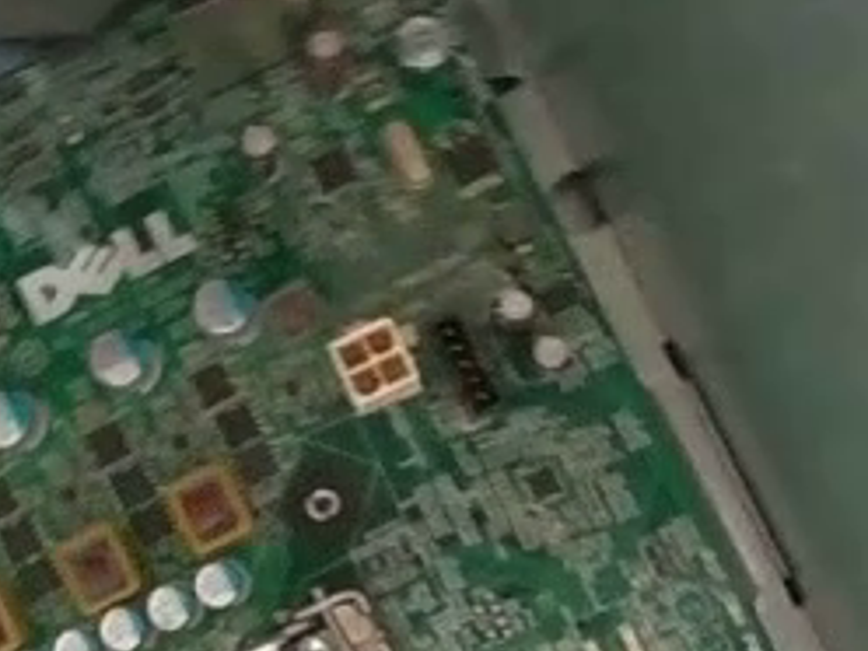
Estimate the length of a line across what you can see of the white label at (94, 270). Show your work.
Real size: about 2.5 cm
Edges: (26, 303), (178, 231)
Size in the image = sqrt((178 - 26)^2 + (303 - 231)^2) = 168 px
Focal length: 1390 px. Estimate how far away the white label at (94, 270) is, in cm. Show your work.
Depth = focal length * real size / size in the image = 1390 * 2.5 / 168 = 20.7 cm
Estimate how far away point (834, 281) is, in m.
0.140
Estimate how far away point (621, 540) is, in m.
0.202
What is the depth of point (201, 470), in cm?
19.7
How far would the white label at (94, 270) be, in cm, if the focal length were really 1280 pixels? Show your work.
Depth = focal length * real size / size in the image = 1280 * 2.5 / 168 = 19.0 cm
